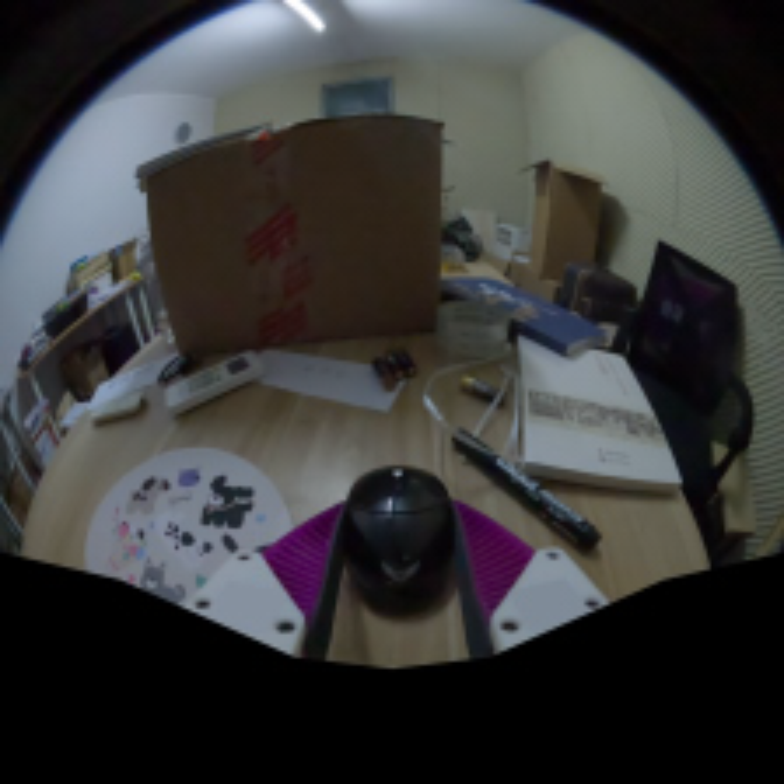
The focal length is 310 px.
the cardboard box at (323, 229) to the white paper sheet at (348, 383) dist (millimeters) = 195
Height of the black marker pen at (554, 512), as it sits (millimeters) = 16
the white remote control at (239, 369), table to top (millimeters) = 19
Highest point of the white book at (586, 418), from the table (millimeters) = 18
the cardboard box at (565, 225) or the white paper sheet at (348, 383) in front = white paper sheet
